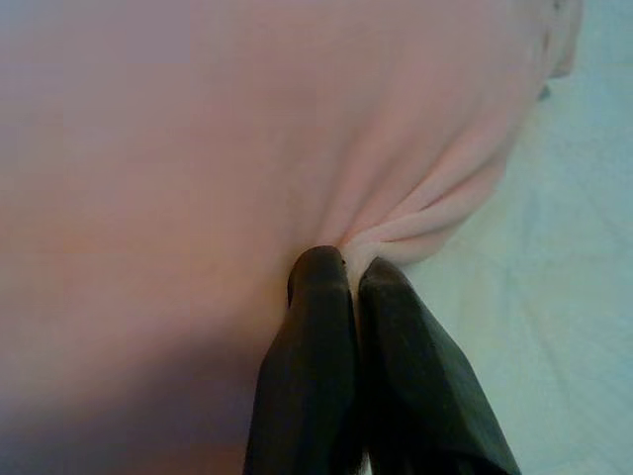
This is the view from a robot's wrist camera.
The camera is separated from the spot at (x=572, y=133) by 29.1 cm.
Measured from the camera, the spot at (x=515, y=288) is 21.3 cm away.
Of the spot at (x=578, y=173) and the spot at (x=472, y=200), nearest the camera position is the spot at (x=472, y=200).
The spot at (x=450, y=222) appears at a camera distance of 11.7 cm.
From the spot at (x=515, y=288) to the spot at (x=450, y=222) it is 12.1 cm.
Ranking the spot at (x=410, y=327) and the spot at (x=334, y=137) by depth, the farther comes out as the spot at (x=334, y=137).
